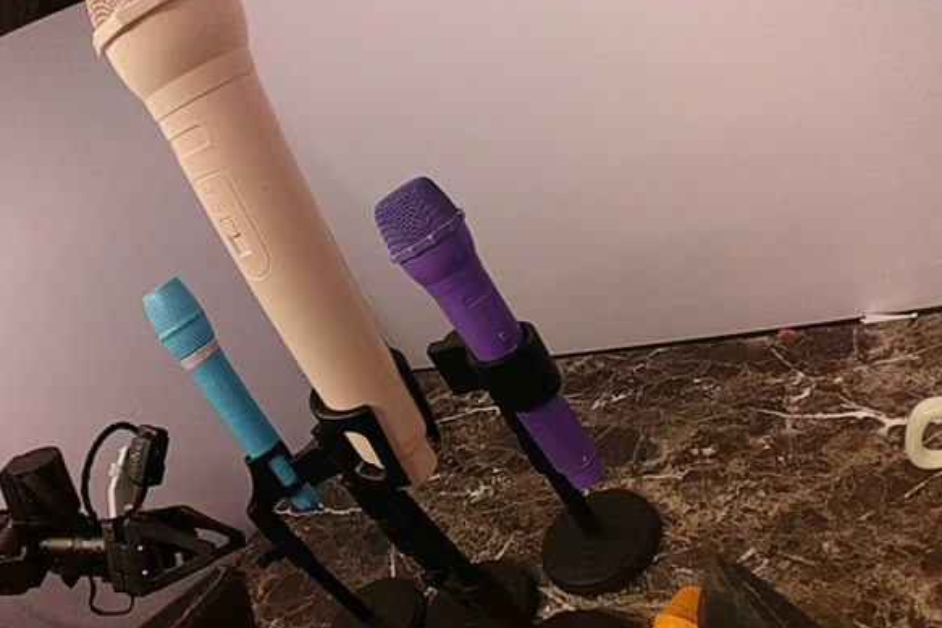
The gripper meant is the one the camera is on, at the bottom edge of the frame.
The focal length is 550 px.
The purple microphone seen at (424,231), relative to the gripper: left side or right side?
Should be left.
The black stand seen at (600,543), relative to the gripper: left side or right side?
Should be right.
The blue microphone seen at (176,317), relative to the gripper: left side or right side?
Should be left.
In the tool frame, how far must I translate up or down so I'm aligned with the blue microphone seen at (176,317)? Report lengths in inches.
You'd move 2.9 inches down.
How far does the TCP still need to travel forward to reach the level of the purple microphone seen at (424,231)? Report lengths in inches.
Something like 8.8 inches.
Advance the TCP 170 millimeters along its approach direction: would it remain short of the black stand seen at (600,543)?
yes
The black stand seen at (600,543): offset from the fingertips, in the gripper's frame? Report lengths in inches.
Move 4.0 inches right, 10.5 inches down and 9.9 inches forward.
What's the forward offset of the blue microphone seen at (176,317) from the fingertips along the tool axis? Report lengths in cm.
The blue microphone seen at (176,317): 28.6 centimeters.
